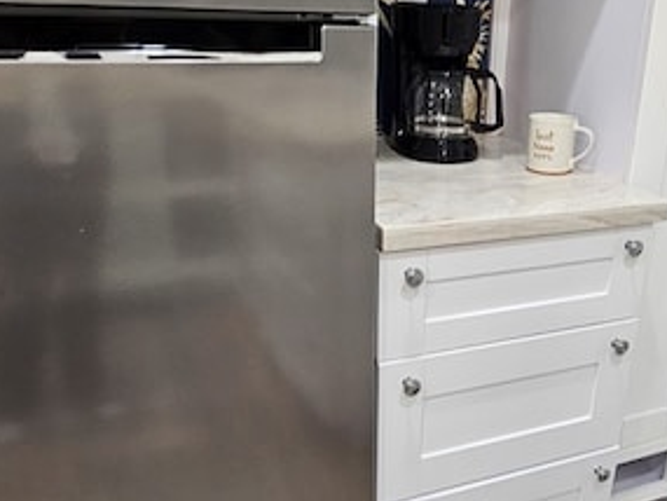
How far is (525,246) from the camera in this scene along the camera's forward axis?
4.01 feet

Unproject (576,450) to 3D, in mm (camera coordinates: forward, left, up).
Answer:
(1433, -496, -407)

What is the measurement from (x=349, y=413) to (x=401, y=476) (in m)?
0.20

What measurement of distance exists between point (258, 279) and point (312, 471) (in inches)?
13.8

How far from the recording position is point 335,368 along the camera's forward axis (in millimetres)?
1151

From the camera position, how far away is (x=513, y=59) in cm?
176

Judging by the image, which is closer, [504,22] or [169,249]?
[169,249]

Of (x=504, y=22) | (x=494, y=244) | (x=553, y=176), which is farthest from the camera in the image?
(x=504, y=22)

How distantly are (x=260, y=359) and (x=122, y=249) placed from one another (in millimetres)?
251

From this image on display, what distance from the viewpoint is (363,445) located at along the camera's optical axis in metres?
1.22

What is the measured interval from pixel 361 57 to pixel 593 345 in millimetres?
706

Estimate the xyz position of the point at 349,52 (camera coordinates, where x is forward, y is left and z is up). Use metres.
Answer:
(1.02, -0.03, 0.26)

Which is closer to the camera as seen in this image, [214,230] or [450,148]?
[214,230]

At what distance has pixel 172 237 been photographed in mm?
1007

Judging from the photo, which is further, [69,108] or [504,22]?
[504,22]

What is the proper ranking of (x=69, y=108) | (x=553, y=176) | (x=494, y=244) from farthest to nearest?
(x=553, y=176) → (x=494, y=244) → (x=69, y=108)

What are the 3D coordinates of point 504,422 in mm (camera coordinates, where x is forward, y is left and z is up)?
(1345, -323, -324)

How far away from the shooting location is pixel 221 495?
1.15m

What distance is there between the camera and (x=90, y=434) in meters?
1.06

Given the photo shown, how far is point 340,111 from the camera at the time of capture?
3.39 feet

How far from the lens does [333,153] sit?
1046 mm

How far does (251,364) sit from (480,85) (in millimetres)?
905

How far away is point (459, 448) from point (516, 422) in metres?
0.12
